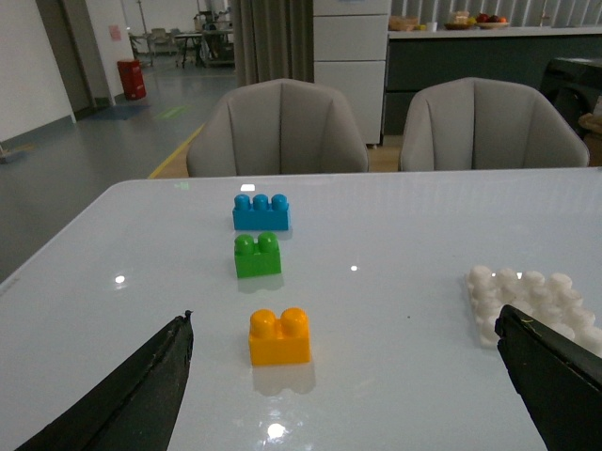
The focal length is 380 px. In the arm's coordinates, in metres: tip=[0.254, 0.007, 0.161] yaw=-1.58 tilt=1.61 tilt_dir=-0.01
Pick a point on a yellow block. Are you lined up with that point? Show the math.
Yellow block: pixel (279, 336)
Where the gripper would land if it went straight down: below the image
Gap right in the image ~ -0.026 m
Gap up in the image ~ 0.210 m
Image right, in the arm's axes = (cos(yaw), sin(yaw)) = (cos(-1.58), sin(-1.58)) = (-0.009, -1.000)
Image up, in the arm's axes = (-sin(yaw), cos(yaw)) = (1.000, -0.009)
Move = gap right * image right + gap up * image up = -0.026 * (-0.009, -1.000) + 0.210 * (1.000, -0.009) = (0.210, 0.024) m
Goal = tip + move = (0.254, 0.007) + (0.210, 0.024) = (0.464, 0.031) m
Distance to move = sqrt(0.210**2 + 0.024**2) = 0.211 m
Lined up (within 0.02 m)? 0.211 >= 0.02, so no
